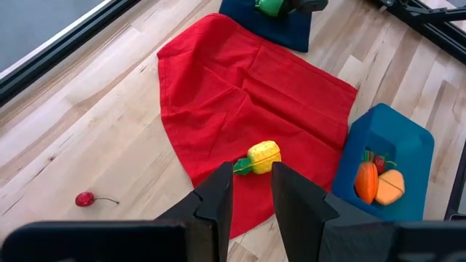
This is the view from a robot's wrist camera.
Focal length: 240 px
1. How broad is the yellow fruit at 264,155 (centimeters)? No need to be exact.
5 centimeters wide.
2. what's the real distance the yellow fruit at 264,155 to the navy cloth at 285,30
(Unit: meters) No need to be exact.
Straight line: 0.30 meters.
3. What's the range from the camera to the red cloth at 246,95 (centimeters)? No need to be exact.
Approximately 42 centimeters.
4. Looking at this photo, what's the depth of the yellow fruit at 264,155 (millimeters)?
Looks like 369 millimeters.
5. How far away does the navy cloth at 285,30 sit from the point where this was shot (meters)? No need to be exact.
It's about 0.50 meters away.
